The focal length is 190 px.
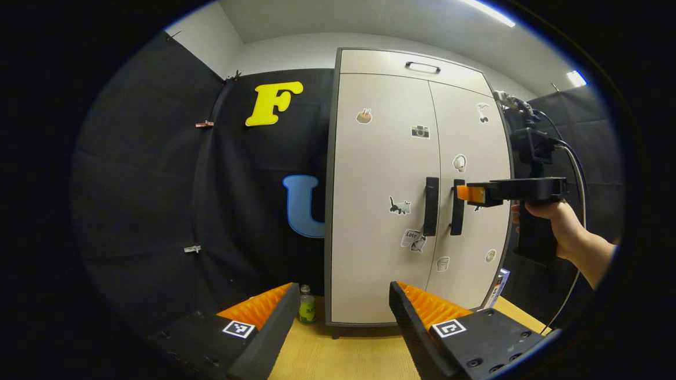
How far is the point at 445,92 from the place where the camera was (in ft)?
1.341

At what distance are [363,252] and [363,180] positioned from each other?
7.62 inches

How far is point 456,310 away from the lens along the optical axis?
73mm

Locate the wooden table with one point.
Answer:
[344, 365]

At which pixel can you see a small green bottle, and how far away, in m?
(305, 306), 0.544 m

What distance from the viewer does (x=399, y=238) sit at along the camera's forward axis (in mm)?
410

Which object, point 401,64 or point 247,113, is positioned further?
point 247,113

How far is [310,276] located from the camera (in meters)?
0.828

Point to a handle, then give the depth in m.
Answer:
[421,67], 0.420 m

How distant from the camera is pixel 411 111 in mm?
416

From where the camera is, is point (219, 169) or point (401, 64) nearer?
point (401, 64)

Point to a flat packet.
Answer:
(499, 286)

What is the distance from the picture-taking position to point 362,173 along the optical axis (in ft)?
1.374

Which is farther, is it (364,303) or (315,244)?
(315,244)

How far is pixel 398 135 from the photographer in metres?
0.415

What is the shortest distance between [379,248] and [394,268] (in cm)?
7.6

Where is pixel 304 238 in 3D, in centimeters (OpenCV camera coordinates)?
(-15.5, 25.3, 82.7)

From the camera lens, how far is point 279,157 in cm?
83.2

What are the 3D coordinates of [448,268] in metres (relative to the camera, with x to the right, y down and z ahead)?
(0.287, 0.230, 0.384)

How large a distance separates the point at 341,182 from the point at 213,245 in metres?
0.842

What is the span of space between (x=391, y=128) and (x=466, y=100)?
0.288 metres

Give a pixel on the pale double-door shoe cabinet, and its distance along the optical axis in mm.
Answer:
(379,160), 417 mm
